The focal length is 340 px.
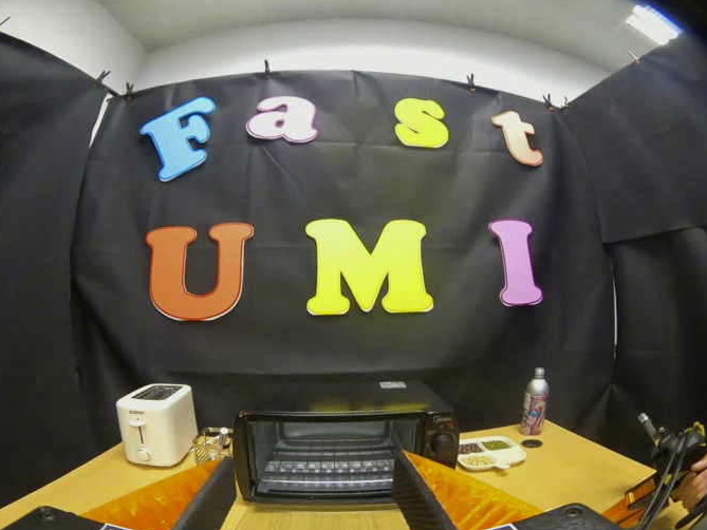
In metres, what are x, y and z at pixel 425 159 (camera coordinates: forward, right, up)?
(1.001, 0.228, 0.378)

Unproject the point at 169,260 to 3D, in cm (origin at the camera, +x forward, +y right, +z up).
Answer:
(81.9, -49.2, 3.0)

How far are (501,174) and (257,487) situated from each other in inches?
43.57

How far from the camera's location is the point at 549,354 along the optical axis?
0.855m

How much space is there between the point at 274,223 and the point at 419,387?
0.609m

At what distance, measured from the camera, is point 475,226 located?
93.7 cm

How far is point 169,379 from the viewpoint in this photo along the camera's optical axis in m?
0.740

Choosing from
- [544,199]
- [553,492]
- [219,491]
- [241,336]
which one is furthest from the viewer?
[544,199]

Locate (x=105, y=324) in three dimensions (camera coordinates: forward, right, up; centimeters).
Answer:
(72.5, -67.2, -15.9)

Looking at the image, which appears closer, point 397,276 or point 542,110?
point 397,276

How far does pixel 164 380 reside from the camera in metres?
0.738

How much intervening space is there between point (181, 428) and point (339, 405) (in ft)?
1.199

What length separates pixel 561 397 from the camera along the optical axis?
0.824 metres

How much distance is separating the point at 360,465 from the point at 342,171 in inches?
33.27

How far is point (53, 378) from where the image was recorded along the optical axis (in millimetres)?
559

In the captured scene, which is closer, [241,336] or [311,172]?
[241,336]

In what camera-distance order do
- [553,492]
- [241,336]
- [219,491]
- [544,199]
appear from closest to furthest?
[219,491], [553,492], [241,336], [544,199]

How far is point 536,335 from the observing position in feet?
2.838

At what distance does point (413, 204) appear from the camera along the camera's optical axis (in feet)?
3.166

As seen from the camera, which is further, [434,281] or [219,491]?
[434,281]

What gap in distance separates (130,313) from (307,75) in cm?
105.6

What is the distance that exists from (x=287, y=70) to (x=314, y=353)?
1109 mm

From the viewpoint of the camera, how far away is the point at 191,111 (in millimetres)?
940
